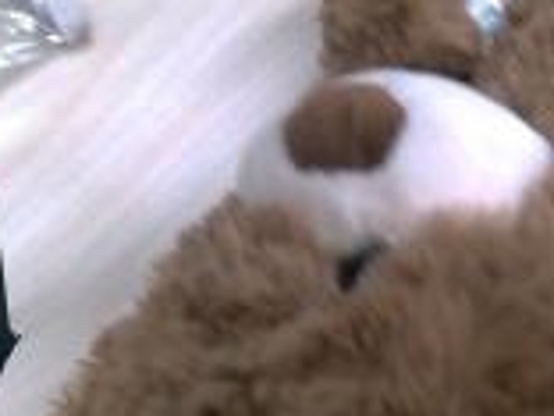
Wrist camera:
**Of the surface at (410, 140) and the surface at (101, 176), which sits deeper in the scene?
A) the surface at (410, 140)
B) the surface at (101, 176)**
B

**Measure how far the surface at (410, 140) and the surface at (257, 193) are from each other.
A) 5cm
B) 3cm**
B

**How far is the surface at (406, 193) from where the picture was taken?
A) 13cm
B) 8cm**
A

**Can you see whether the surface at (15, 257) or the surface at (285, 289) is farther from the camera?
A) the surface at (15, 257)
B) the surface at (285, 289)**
A

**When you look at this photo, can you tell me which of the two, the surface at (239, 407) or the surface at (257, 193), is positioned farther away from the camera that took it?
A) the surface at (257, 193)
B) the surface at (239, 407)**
A

